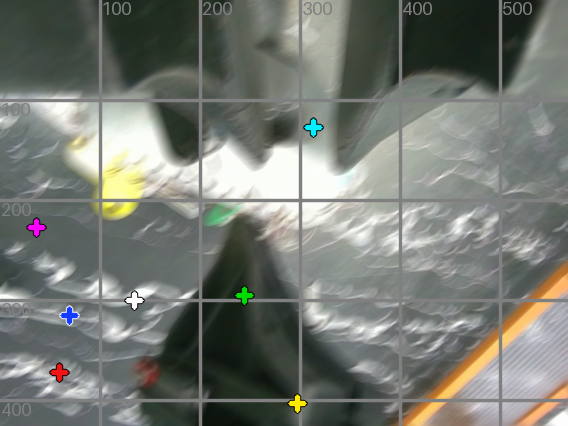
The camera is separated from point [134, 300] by 29.5 centimetres.
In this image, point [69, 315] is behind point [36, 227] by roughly 4.3 centimetres.
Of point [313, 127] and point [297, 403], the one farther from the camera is point [313, 127].
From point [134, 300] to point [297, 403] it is 21.3 centimetres.
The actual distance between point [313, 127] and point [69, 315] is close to 23.0 centimetres.
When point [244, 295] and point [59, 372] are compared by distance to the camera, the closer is point [244, 295].
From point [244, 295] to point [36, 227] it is 16.1 centimetres.
